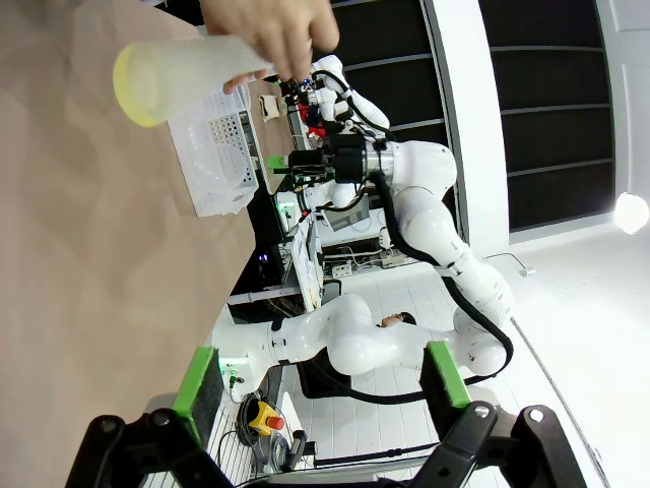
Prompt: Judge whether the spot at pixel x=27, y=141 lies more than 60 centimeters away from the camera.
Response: no

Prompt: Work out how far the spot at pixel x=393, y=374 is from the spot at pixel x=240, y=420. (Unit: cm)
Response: roughly 251.6 centimeters

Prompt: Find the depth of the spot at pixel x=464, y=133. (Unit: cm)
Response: I'd estimate 410.7 centimeters.

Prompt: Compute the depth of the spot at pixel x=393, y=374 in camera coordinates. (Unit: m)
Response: Around 3.169 meters.

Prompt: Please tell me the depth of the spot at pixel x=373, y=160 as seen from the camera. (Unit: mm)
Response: 636 millimeters, roughly.

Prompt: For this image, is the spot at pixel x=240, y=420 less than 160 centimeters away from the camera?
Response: yes

